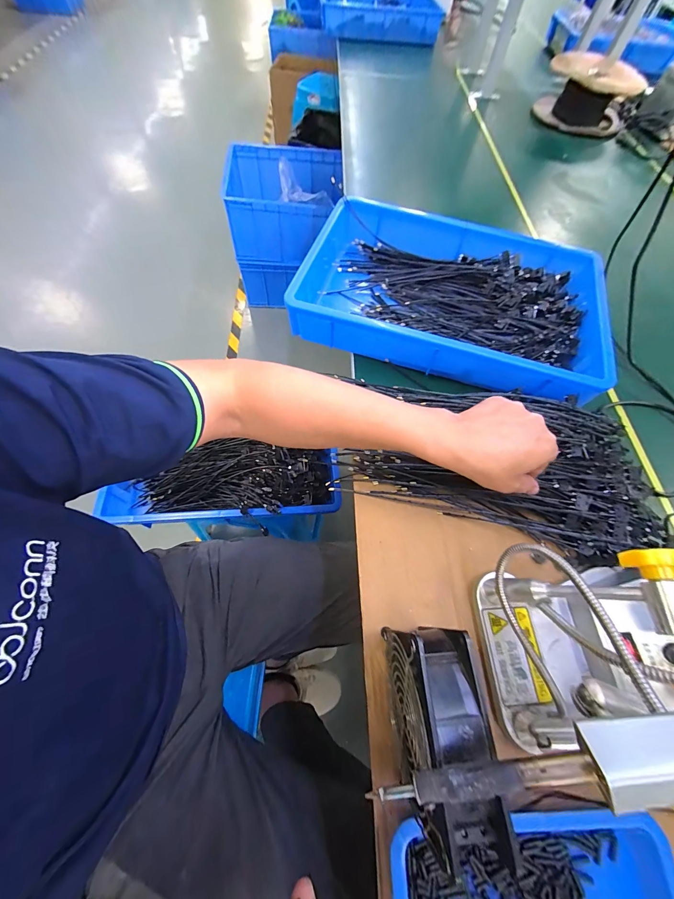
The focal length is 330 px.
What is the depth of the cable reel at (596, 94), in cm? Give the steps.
Edge pixels: (553, 58), (642, 94)
Real size ≈ 29.5 cm
Size in pixels = √((642 − 553)² + (94 − 58)²) = 96 px
Distance from the camera = focal length × real size ÷ size in pixels = 330 × 29.5 ÷ 96 = 101.4 cm
